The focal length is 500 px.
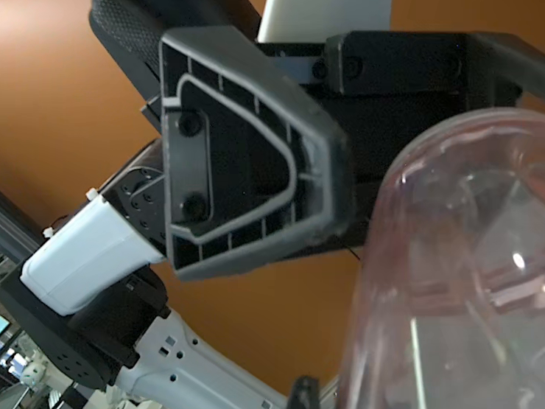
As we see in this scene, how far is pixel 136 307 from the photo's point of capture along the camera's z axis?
0.491 meters

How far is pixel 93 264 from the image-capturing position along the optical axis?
1.235 ft

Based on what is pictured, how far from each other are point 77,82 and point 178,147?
2.169ft

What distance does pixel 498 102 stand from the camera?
0.515ft

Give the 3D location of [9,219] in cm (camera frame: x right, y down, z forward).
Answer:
(-36.2, 1.1, 78.5)

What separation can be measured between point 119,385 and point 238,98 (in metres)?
0.419

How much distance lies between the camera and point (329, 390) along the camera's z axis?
859mm

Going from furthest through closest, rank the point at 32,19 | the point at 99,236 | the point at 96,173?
the point at 96,173, the point at 32,19, the point at 99,236

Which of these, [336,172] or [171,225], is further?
[171,225]

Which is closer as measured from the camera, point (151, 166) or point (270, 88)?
point (270, 88)

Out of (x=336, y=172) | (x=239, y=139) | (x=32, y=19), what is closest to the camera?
(x=336, y=172)

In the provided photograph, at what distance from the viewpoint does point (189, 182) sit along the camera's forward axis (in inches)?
5.50

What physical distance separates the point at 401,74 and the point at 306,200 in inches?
3.48

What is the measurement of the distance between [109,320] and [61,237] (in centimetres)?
12.1

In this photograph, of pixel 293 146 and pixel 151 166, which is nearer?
pixel 293 146

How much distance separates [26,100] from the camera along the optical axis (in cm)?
75.0

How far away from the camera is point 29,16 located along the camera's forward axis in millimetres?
706

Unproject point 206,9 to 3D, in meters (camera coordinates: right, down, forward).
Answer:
(-0.029, -0.082, 0.219)

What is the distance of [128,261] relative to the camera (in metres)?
0.355

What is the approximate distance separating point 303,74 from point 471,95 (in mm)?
61

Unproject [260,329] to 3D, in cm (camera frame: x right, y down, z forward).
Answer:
(-1.2, 17.9, 84.8)

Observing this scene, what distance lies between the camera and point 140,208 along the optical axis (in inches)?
12.02

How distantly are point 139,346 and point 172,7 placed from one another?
0.339 meters
